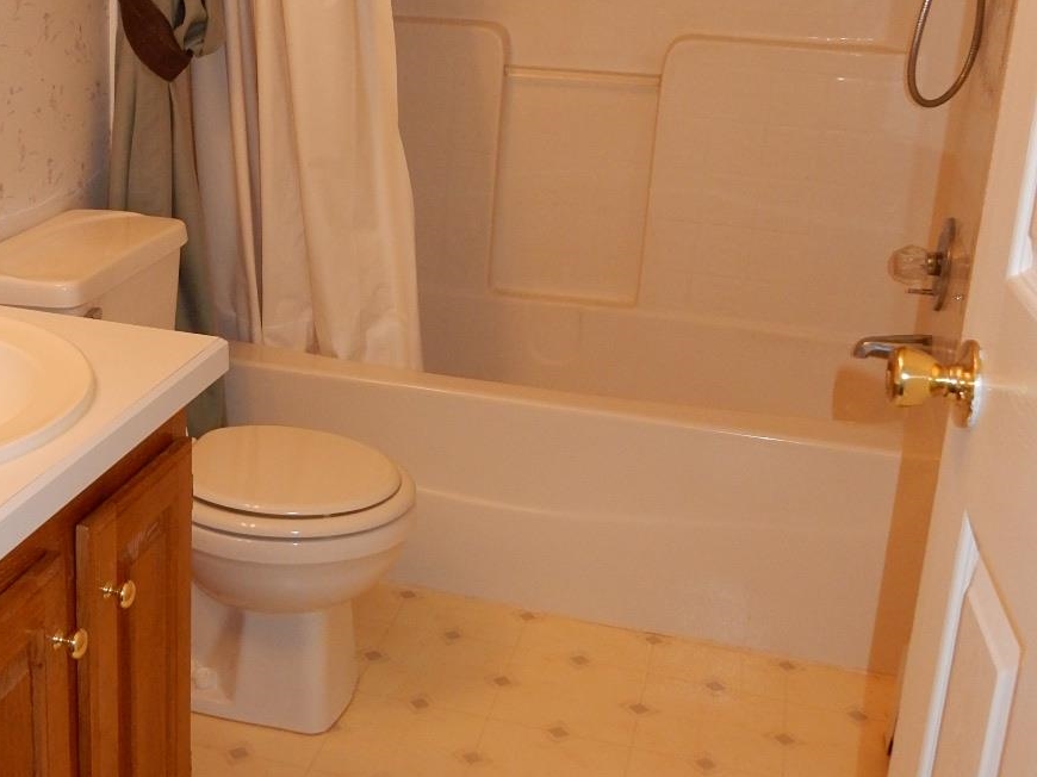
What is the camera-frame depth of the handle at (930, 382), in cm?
112.2
